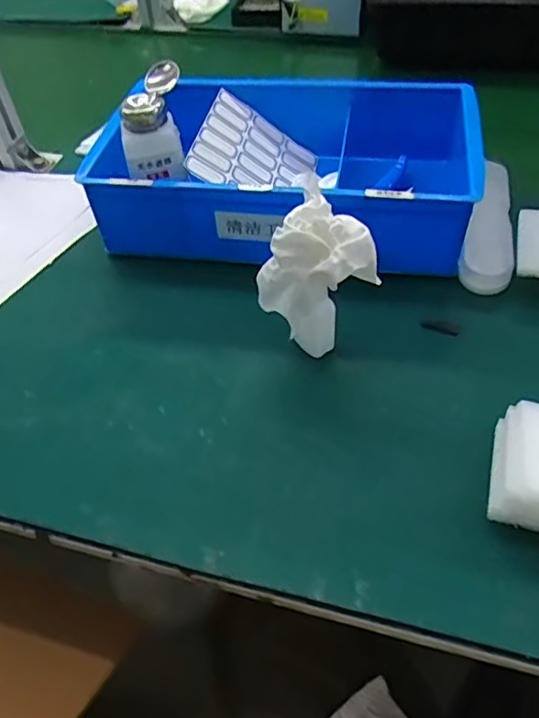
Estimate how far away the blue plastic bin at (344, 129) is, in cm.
54.6
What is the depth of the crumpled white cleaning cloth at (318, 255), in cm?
42.8
